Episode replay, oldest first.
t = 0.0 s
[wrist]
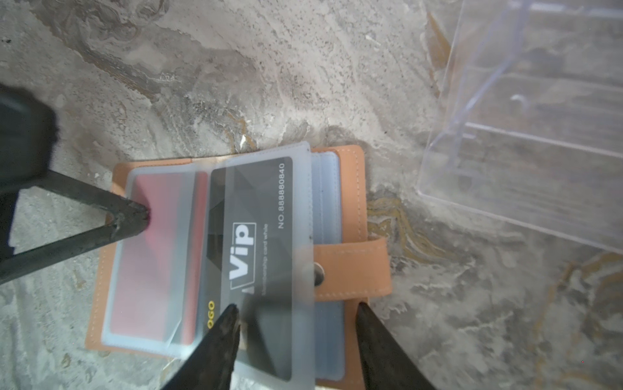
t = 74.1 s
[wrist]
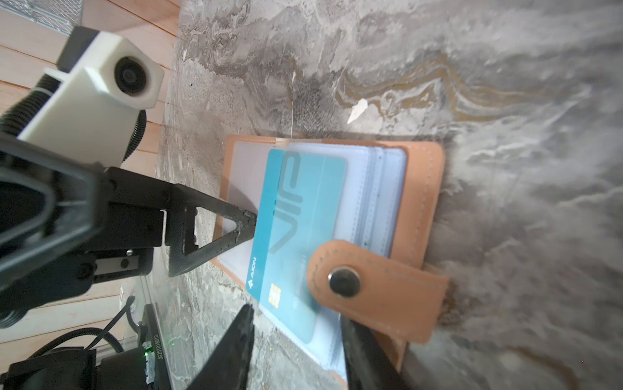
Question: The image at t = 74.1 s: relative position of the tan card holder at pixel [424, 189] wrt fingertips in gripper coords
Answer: 4.5 centimetres to the right, 5.3 centimetres up, 1.0 centimetres forward.

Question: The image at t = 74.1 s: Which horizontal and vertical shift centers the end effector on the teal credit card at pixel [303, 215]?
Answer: 0.1 centimetres to the right, 2.9 centimetres up.

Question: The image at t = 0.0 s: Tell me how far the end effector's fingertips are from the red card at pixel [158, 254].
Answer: 8.8 centimetres.

